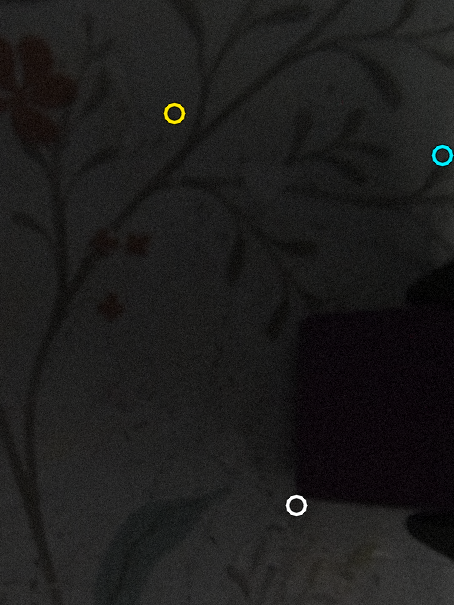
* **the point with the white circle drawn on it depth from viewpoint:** 9.6cm.
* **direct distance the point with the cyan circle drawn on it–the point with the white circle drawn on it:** 6.7cm.
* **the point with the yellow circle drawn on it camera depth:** 9.9cm.
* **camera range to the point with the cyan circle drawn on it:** 11.6cm.
